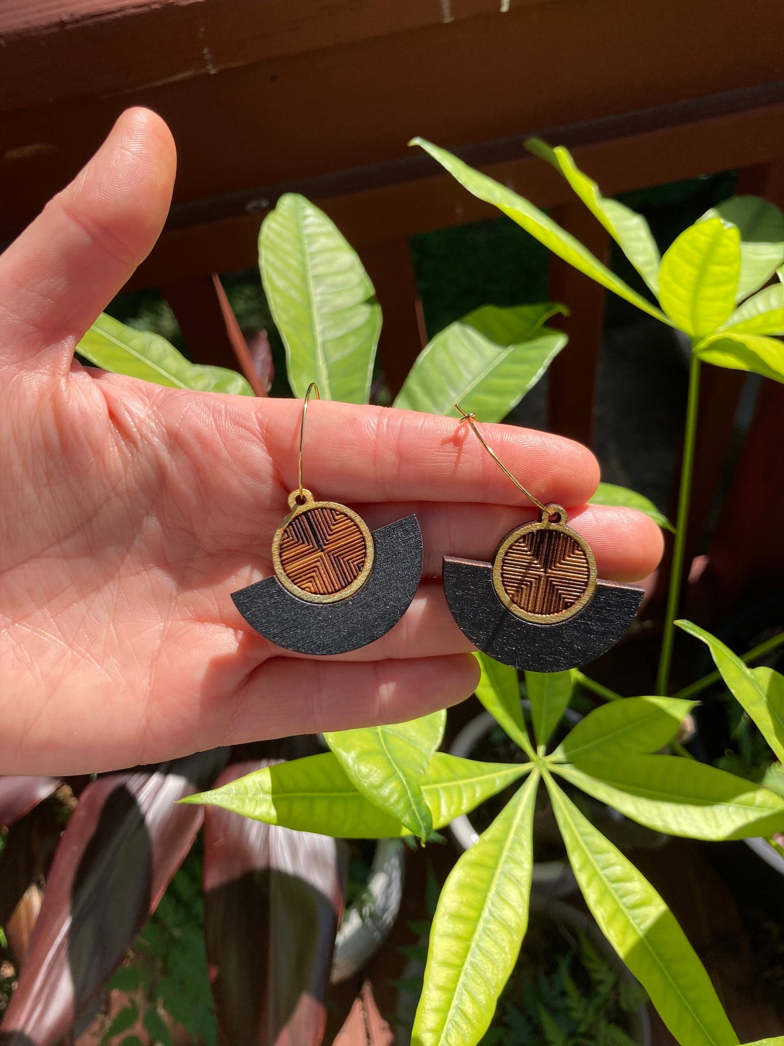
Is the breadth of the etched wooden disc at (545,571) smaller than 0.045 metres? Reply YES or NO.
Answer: YES
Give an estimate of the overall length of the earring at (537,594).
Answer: 0.061 metres
